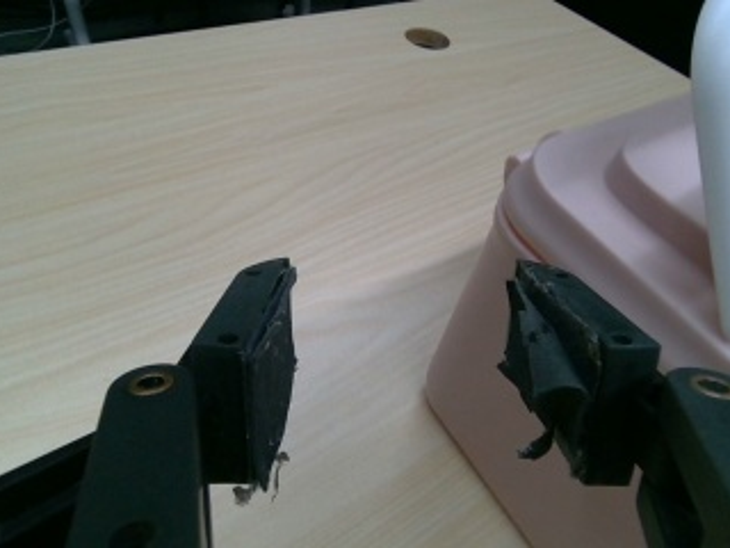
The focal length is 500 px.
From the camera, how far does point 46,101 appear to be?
1.206 ft

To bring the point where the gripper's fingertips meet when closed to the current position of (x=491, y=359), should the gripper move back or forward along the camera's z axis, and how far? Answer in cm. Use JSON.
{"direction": "forward", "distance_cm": 8.5}

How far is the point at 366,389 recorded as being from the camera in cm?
25.6

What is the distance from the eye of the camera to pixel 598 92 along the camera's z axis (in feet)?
1.67

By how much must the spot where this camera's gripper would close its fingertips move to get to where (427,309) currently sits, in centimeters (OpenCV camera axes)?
(2.8, 1.5, 18.2)

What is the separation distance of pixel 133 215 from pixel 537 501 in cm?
27.3

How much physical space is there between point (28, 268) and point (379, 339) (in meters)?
0.20

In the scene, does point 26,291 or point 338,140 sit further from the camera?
point 338,140

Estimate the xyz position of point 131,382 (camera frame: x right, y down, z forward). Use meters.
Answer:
(-0.033, 0.015, 0.068)

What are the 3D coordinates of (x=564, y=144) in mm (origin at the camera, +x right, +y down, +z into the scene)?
(64, -42, 160)

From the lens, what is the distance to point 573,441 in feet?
0.26

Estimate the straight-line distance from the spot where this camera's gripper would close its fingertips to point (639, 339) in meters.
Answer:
0.05

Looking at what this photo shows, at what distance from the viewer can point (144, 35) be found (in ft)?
5.39

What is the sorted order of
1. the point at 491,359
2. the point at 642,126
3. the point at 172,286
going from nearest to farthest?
the point at 642,126
the point at 491,359
the point at 172,286

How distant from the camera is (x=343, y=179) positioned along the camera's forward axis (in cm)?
35.9

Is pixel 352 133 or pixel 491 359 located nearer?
pixel 491 359

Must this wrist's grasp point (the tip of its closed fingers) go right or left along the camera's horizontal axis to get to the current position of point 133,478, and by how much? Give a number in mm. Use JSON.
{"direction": "left", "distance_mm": 34}

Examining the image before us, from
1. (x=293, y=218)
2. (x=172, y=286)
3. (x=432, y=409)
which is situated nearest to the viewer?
(x=432, y=409)

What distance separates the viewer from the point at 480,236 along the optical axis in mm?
342

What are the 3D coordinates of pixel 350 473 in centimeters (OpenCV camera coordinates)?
(-0.7, 9.2, 22.7)

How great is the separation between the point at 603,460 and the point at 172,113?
0.39 meters

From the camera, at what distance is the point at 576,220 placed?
0.14 metres

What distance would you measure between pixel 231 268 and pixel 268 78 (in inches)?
8.60

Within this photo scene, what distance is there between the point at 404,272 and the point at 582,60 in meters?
0.41

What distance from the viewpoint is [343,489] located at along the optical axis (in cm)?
22.2

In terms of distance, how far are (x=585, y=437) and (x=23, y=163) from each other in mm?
371

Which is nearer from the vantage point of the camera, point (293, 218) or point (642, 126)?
point (642, 126)
